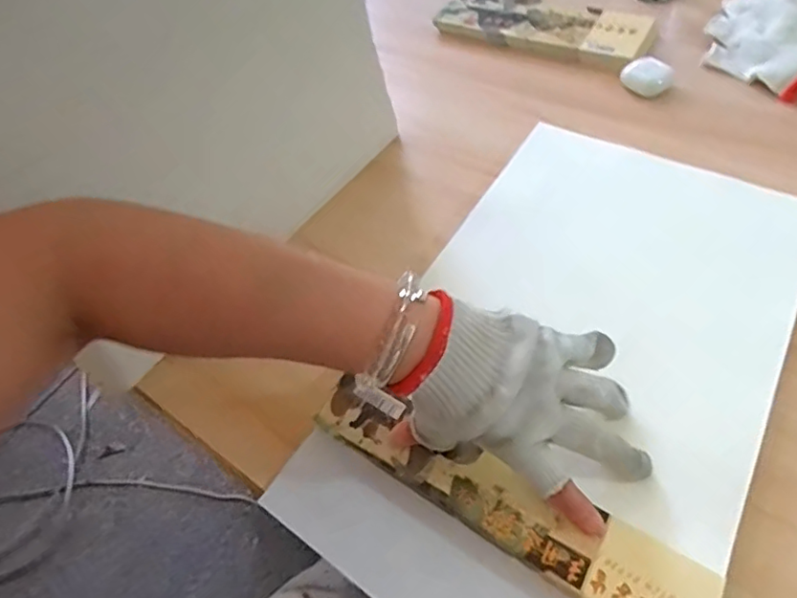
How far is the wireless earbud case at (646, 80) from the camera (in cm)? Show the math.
Opposite edges: (619, 77), (673, 77)
Actual size ≈ 6.0 cm
Size in pixels = 673 − 619 = 54 px
Focal length ≈ 580 px
Distance = focal length × actual size / size in pixels = 580 × 6.0 / 54 = 64.4 cm
